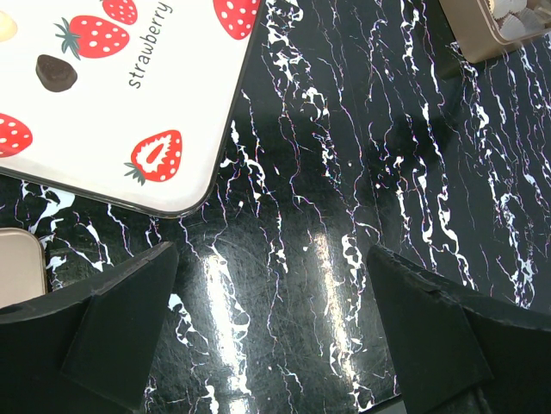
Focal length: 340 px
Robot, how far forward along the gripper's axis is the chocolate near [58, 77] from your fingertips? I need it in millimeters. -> approx. 215 millimetres
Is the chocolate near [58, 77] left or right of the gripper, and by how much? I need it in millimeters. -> 206 millimetres to the left
